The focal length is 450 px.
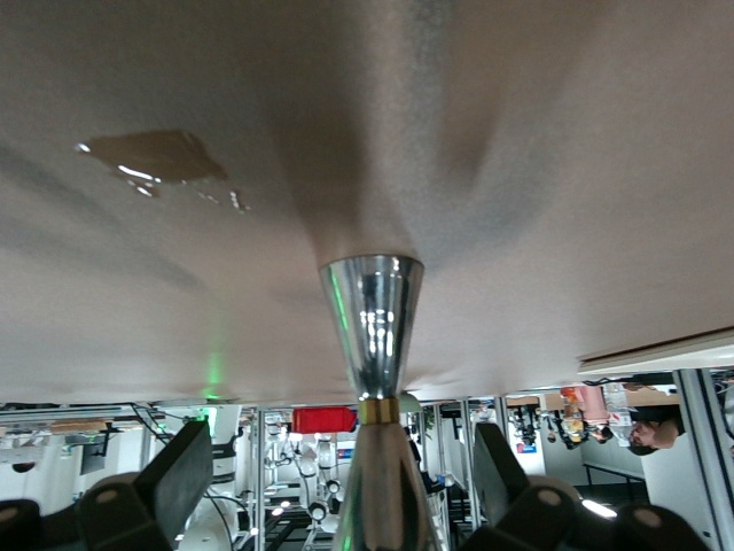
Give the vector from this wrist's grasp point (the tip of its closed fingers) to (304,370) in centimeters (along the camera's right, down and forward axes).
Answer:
(-6.8, 4.3, 36.0)

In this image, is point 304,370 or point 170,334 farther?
point 304,370

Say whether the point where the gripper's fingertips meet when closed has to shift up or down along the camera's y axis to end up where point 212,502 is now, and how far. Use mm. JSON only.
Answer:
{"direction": "down", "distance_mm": 493}

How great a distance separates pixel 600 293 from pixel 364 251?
0.460ft

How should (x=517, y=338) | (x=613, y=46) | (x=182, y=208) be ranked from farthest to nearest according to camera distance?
(x=517, y=338), (x=182, y=208), (x=613, y=46)

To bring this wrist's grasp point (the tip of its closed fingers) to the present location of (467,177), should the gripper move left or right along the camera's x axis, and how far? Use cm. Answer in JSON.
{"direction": "right", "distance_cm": 3.4}

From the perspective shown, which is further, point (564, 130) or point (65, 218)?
point (65, 218)

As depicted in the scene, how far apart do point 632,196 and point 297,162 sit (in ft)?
0.298

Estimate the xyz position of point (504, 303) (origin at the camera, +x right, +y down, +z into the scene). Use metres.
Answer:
(0.071, 0.012, 0.238)

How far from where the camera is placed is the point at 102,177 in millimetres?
99

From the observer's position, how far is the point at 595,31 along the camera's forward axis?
0.067 m

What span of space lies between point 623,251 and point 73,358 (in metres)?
0.388

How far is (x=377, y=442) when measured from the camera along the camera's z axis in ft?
0.494

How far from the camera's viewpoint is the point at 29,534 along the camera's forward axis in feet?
0.316

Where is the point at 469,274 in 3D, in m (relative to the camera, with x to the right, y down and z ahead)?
(0.041, -0.002, 0.184)

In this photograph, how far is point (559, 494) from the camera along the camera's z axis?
0.343 feet

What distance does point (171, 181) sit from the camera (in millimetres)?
103

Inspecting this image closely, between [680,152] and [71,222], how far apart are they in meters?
0.153

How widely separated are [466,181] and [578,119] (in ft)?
0.096

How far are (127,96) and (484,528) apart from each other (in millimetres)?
104

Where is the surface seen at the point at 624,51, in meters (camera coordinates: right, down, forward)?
(0.041, -0.037, 0.071)

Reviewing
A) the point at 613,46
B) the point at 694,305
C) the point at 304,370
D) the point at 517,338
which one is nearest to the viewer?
the point at 613,46

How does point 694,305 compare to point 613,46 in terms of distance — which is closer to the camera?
point 613,46

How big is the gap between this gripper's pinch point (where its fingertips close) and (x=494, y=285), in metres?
0.097

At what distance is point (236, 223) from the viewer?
0.126m

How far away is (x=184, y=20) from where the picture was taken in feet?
0.202

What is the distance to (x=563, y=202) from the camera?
123 millimetres
